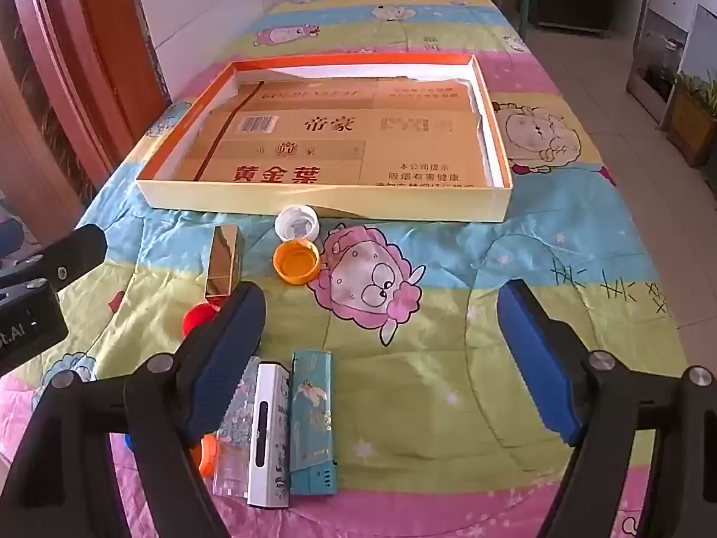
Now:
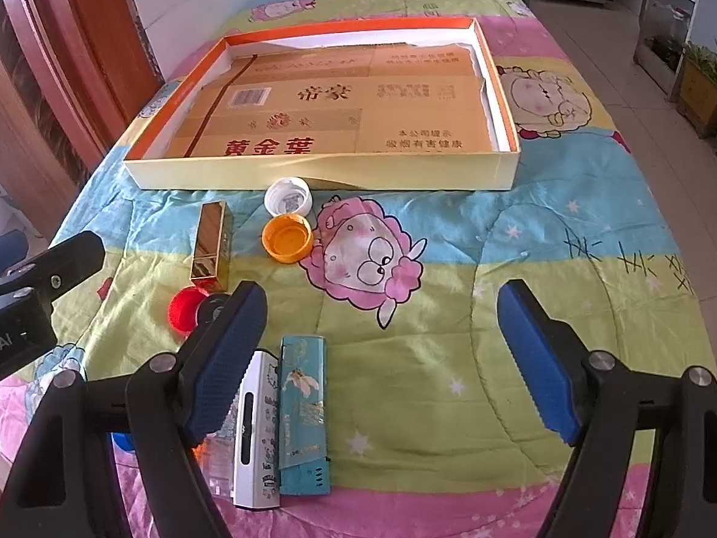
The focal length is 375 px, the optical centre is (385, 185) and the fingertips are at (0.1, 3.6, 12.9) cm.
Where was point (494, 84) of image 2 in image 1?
[490, 121]
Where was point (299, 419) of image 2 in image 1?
[308, 426]
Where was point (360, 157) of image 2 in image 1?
[364, 189]
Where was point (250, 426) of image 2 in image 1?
[265, 432]
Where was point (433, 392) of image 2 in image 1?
[431, 403]
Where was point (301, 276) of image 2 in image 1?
[310, 297]
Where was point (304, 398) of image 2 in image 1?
[314, 407]
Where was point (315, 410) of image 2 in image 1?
[323, 418]
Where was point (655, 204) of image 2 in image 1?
[637, 235]
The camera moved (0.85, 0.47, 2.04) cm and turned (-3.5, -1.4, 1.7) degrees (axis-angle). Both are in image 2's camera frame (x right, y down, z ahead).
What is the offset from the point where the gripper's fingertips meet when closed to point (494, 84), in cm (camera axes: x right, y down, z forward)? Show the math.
Match in image 1: (490, 121)
Lens distortion: too large to triangulate
Estimated depth ≈ 29.2 cm
Right of the camera ≈ 9.0 cm
Down from the camera ≈ -8.3 cm
Offset = (right, down, depth) − fingertips = (9.0, -8.3, 29.2) − (0.1, 3.6, 12.9) = (8.9, -11.9, 16.3) cm
Between the fingers? no
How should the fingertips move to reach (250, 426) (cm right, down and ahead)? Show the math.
Match in image 1: (265, 432)
Lens distortion: too large to triangulate
Estimated depth ≈ 13.1 cm
Right of the camera ≈ -5.9 cm
Down from the camera ≈ 10.5 cm
Offset = (right, down, depth) − fingertips = (-5.9, 10.5, 13.1) − (0.1, 3.6, 12.9) = (-6.0, 6.9, 0.2) cm
Between the fingers? no
